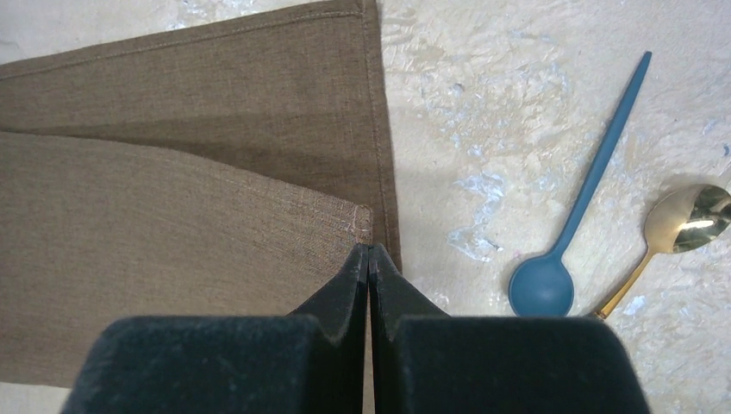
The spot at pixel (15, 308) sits 12.5 inches from the camera.
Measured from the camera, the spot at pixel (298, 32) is 9.6 inches away.
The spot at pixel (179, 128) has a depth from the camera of 10.6 inches.
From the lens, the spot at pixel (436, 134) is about 9.5 inches away.
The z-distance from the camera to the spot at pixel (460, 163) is 9.6 inches.
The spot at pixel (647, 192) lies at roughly 9.0 inches from the camera.
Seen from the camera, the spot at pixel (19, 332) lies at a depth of 12.6 inches.
